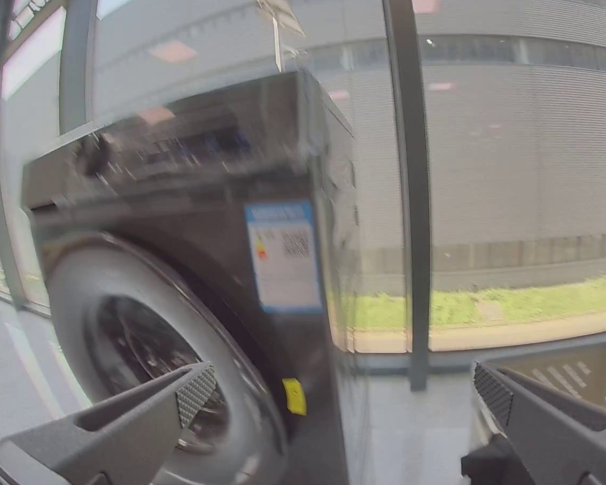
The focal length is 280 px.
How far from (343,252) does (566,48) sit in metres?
1.065

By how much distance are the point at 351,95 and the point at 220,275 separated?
0.747 meters

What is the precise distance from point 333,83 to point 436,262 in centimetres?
68.8

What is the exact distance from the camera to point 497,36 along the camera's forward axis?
61.5 cm

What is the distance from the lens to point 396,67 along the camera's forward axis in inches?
24.95

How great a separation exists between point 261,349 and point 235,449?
22.1 centimetres

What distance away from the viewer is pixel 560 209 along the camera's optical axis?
0.703 metres

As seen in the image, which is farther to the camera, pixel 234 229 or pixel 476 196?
pixel 476 196

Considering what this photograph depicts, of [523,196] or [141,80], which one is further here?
[141,80]

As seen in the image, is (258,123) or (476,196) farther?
(476,196)

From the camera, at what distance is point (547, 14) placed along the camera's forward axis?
1.730 ft

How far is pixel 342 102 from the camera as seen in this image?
815 mm

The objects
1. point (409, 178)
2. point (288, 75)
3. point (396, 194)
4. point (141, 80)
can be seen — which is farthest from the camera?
point (141, 80)

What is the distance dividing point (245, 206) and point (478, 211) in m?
0.817

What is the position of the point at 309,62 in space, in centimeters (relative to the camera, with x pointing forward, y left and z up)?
(80.8, -1.0, 59.0)

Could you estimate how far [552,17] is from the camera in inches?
20.64

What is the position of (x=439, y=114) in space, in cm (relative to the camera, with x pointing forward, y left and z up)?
(75.2, -42.2, 40.3)

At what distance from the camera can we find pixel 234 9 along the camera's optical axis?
32.35 inches

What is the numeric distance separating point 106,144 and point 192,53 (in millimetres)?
875

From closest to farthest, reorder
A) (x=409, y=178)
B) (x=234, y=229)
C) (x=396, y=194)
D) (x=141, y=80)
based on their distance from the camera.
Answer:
(x=234, y=229)
(x=409, y=178)
(x=396, y=194)
(x=141, y=80)

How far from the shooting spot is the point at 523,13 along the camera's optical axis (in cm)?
55.7

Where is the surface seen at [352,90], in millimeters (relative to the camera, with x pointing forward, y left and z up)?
(795, -150, 482)

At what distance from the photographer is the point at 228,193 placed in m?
0.270
